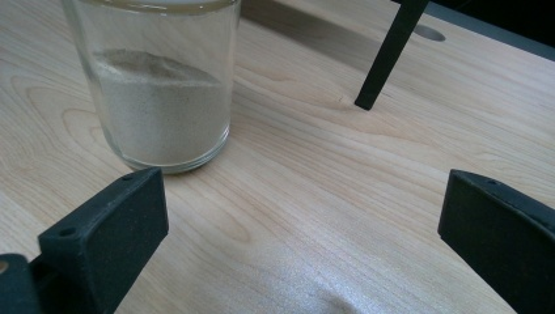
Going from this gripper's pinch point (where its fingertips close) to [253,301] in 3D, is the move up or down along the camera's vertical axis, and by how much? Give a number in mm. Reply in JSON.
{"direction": "down", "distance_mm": 25}

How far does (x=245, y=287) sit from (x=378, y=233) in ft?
0.141

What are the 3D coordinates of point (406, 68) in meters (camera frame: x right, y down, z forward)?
(0.079, -0.054, 0.172)

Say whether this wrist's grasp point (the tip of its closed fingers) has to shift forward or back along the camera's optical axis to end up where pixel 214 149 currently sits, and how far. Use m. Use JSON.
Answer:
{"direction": "back", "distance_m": 0.026}

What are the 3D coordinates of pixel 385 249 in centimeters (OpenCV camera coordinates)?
(3.2, 2.6, 8.2)

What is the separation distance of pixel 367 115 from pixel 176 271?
10.0 cm

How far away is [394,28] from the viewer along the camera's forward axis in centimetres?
10.3

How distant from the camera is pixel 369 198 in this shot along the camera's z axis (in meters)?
0.094

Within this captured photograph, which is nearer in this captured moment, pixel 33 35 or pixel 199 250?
pixel 199 250

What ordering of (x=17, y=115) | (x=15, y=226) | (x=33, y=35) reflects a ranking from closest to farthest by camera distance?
(x=15, y=226) < (x=17, y=115) < (x=33, y=35)

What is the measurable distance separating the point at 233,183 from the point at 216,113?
2.3 cm

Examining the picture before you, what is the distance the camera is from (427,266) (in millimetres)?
81

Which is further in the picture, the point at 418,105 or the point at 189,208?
the point at 418,105

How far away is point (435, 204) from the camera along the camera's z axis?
98 millimetres

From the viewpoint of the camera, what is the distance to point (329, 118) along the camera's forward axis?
0.121 m

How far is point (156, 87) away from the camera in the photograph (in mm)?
61

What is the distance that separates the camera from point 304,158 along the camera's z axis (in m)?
0.101

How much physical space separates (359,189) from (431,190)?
2.9 cm

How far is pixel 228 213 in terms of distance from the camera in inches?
3.15

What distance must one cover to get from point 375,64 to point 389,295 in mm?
86

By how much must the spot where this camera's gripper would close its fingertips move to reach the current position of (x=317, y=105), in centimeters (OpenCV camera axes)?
(0.9, -3.2, 1.3)

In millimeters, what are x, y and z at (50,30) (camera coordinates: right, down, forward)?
(-101, -57, 127)

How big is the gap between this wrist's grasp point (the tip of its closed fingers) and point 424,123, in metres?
0.069

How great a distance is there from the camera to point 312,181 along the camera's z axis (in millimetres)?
94

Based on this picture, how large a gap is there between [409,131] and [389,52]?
0.036 m

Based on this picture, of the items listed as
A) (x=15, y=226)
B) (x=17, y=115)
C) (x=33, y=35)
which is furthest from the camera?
(x=33, y=35)
